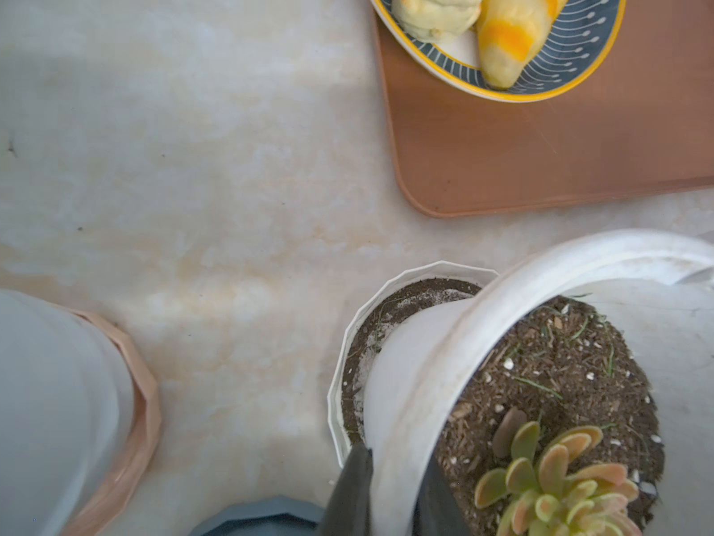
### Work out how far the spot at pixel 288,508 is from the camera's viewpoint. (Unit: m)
approx. 0.182 metres

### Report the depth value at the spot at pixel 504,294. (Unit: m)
approx. 0.070 metres

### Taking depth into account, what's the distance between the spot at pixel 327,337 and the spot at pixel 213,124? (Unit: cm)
approx. 14.6 centimetres

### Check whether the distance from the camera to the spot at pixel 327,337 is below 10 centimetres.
no

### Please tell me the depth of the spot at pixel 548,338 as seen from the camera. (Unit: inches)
approx. 4.9 inches

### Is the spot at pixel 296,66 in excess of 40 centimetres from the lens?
no

